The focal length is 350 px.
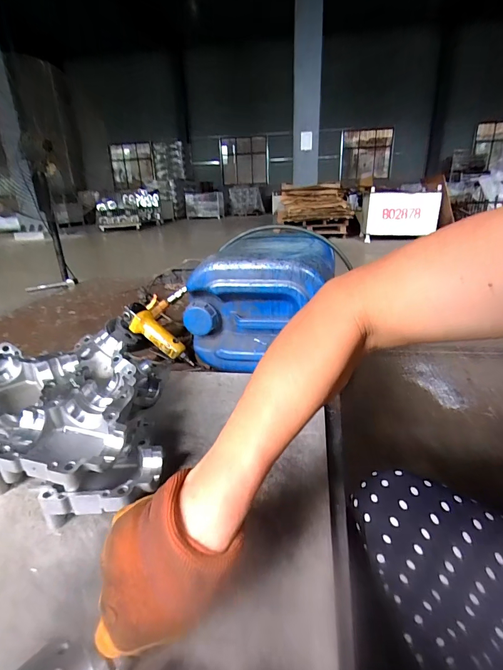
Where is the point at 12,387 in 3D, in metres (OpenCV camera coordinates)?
(-0.357, 0.078, 0.530)

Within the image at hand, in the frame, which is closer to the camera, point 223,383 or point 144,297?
point 223,383

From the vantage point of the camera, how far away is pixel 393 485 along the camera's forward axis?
39.8 centimetres

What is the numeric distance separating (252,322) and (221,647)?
1.576 ft

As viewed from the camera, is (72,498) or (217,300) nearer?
(72,498)

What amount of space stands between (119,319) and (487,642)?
77.8 centimetres

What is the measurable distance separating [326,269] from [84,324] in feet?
2.37

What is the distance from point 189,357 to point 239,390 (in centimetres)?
18.9

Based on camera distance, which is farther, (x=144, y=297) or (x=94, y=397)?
(x=144, y=297)

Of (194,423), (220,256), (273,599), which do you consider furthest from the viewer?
(220,256)

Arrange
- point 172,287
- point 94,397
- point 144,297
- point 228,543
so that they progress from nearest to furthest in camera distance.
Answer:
point 228,543, point 94,397, point 144,297, point 172,287

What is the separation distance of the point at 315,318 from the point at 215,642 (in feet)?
0.89

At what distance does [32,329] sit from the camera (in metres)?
0.98

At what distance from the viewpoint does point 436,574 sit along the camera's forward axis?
348mm

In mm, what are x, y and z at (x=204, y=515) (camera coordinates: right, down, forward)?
(-31, 119, 234)

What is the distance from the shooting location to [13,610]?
31.5 centimetres

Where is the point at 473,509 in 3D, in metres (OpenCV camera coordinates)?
(0.235, 0.185, 0.376)

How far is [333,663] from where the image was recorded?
0.28 metres

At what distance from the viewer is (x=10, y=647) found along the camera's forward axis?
290 mm

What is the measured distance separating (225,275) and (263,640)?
515mm

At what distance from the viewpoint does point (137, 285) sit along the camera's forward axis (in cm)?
145.7

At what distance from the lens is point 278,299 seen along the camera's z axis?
66.6 centimetres

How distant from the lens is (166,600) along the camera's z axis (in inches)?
8.96
